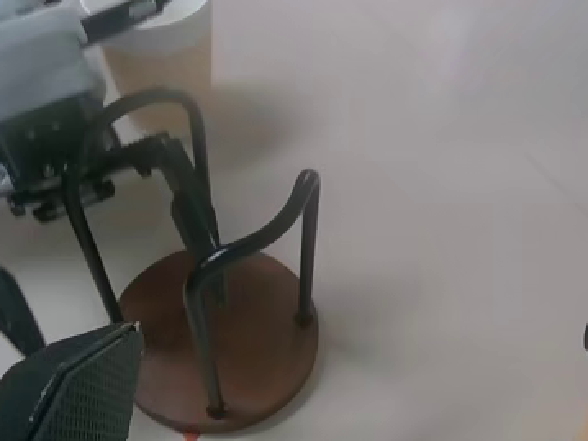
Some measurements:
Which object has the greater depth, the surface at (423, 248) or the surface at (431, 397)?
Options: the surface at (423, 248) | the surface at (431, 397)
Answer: the surface at (423, 248)
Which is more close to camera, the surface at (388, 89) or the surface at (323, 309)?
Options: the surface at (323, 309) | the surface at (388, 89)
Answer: the surface at (323, 309)
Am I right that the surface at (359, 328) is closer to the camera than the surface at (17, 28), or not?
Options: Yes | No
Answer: No
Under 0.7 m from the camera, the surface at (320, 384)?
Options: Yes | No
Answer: Yes
